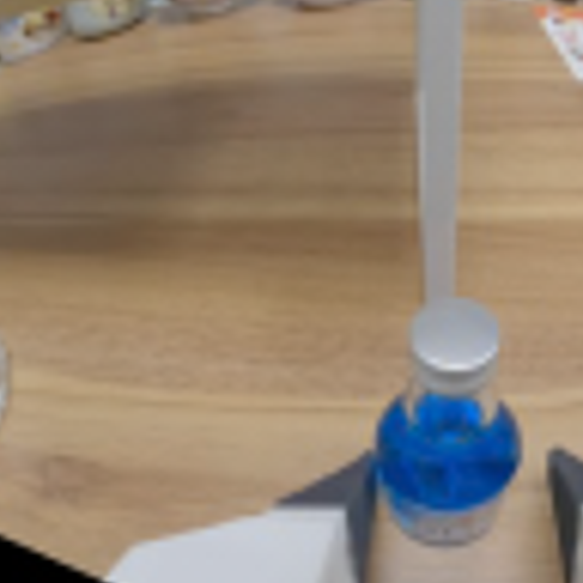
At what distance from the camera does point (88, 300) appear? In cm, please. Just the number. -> 27.1
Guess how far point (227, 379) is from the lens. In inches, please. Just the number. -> 8.8
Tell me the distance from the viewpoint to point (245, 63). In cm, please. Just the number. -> 44.3
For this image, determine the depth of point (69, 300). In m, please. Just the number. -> 0.273
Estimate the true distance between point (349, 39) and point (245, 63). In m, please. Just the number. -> 0.100
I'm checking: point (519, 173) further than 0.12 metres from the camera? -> Yes
